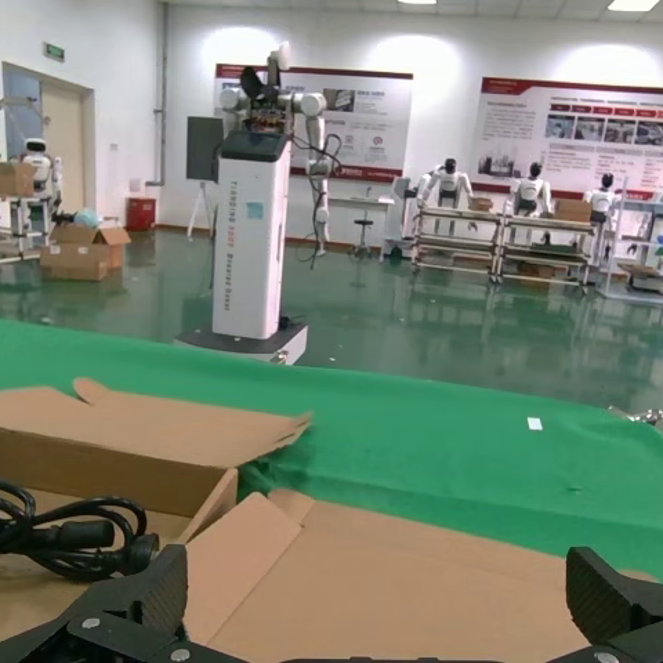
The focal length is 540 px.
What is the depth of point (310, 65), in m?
6.485
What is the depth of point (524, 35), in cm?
602.9
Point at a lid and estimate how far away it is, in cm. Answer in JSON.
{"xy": [187, 431], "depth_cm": 56.7}
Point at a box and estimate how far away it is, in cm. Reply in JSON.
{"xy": [3, 178], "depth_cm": 481.1}
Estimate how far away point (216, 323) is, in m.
2.687
